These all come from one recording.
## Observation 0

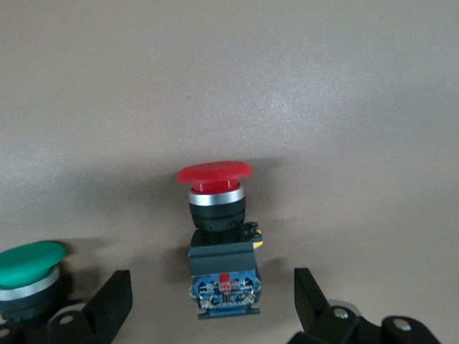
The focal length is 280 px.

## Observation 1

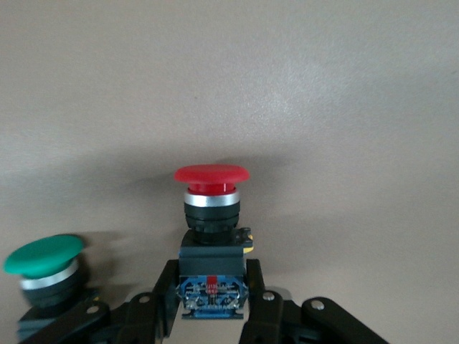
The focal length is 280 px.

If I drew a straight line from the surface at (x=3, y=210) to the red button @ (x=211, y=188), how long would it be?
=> 13.8 cm
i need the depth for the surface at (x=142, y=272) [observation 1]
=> 18.1 cm
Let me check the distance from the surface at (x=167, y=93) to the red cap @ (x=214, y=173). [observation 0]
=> 5.4 cm
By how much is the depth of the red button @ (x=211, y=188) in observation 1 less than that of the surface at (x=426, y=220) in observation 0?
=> 2.3 cm
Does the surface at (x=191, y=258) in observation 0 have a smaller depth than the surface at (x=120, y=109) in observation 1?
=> yes
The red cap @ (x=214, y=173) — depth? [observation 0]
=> 14.5 cm
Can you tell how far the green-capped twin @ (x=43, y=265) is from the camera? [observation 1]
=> 15.1 cm
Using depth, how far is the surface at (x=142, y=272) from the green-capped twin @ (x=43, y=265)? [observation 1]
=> 5.6 cm
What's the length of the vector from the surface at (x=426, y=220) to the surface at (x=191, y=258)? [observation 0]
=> 14.1 cm
